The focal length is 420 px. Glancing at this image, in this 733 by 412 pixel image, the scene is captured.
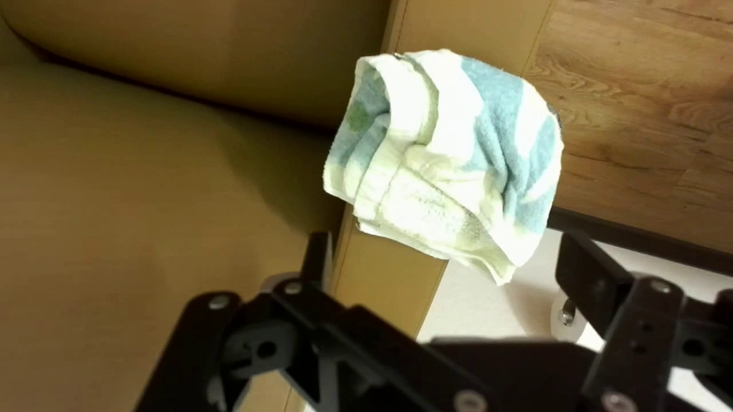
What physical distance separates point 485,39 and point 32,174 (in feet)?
1.450

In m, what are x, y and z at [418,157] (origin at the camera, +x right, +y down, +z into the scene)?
(0.034, -0.035, 0.289)

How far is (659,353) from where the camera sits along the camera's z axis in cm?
8.3

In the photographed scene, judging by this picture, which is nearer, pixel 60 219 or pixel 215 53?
pixel 60 219

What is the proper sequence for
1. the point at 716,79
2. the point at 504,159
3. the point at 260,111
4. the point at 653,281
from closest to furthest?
1. the point at 653,281
2. the point at 504,159
3. the point at 260,111
4. the point at 716,79

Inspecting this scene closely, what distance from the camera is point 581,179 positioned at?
1.062 meters

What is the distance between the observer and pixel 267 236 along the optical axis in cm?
43.4

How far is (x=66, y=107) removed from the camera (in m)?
0.529

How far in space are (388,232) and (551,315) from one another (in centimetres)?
53.5

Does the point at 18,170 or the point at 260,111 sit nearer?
the point at 18,170

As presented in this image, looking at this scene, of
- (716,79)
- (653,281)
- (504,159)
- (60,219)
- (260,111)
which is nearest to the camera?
(653,281)

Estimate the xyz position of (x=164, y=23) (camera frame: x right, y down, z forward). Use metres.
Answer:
(-0.260, -0.233, 0.534)

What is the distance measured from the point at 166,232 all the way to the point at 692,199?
47.02 inches

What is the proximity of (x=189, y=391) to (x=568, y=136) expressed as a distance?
1.081m

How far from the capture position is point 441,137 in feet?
0.863

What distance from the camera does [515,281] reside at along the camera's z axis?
0.821m

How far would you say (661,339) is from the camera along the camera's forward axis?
88mm

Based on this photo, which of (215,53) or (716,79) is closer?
(215,53)

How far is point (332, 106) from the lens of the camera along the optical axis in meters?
0.584

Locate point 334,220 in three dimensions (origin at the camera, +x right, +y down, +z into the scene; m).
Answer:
(-0.039, 0.015, 0.476)

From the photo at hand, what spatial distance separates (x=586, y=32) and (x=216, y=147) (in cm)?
79.9

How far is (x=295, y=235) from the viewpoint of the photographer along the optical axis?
44.3 centimetres

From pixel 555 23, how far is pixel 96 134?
86.9cm
